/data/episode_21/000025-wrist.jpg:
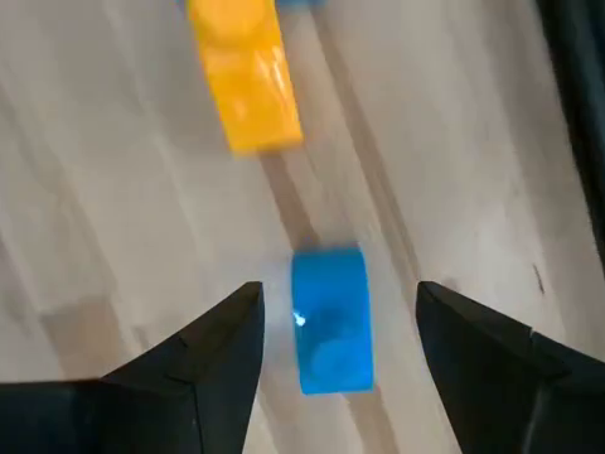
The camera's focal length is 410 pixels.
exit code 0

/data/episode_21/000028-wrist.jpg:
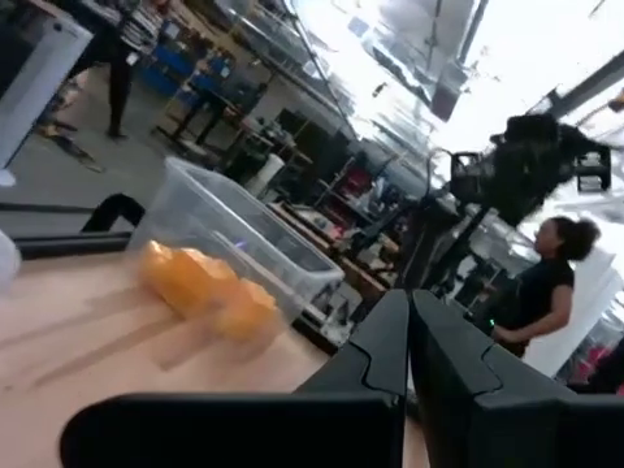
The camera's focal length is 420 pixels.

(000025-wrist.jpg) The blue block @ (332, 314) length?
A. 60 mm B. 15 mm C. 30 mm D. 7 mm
A
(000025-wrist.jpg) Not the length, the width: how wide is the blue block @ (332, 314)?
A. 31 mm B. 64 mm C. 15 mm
A
